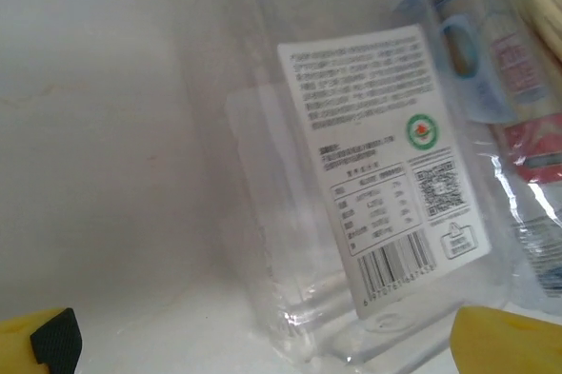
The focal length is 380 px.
The remaining forward travel before the fingers are even with the white label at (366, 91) is 2.1 in.
To point right at the white label, I need to shift 1.3 in to the right and 1.9 in up.
